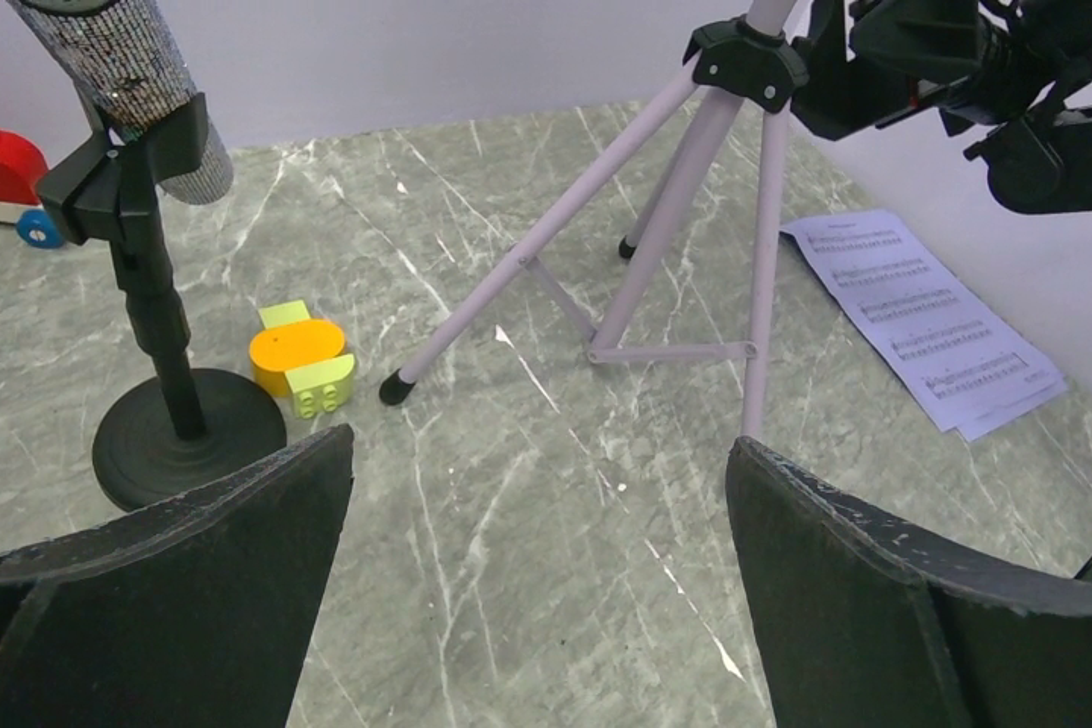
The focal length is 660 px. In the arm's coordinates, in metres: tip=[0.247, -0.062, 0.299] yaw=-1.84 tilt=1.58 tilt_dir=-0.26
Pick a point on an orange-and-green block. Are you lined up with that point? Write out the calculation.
Orange-and-green block: at (304, 364)
Where the gripper would land, going straight down: (423, 720)
Gap right in the image ≈ -0.114 m
Gap up in the image ≈ 0.204 m
Image right, in the arm's axes = (cos(yaw), sin(yaw)) = (cos(-1.84), sin(-1.84)) = (-0.266, -0.964)
Image up, in the arm's axes = (-sin(yaw), cos(yaw)) = (0.964, -0.266)
Move = gap right × image right + gap up × image up = -0.114 × (-0.266, -0.964) + 0.204 × (0.964, -0.266) = (0.227, 0.056) m
Target = tip + move = (0.247, -0.062) + (0.227, 0.056) = (0.474, -0.006) m
Distance to move = √(0.227² + 0.056²) = 0.234 m
Lined up (within 0.02 m)? 0.234 ≥ 0.02, so no
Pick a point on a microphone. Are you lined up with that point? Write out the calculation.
Microphone: at (108, 38)
Where the gripper would land, going straight down: (423, 720)
Gap right in the image ≈ -0.150 m
Gap up in the image ≈ 0.138 m
Image right, in the arm's axes = (cos(yaw), sin(yaw)) = (cos(-1.84), sin(-1.84)) = (-0.266, -0.964)
Image up, in the arm's axes = (-sin(yaw), cos(yaw)) = (0.964, -0.266)
Move = gap right × image right + gap up × image up = -0.150 × (-0.266, -0.964) + 0.138 × (0.964, -0.266) = (0.173, 0.108) m
Target = tip + move = (0.247, -0.062) + (0.173, 0.108) = (0.420, 0.046) m
Distance to move = √(0.173² + 0.108²) = 0.204 m
Lined up (within 0.02 m)? 0.204 ≥ 0.02, so no
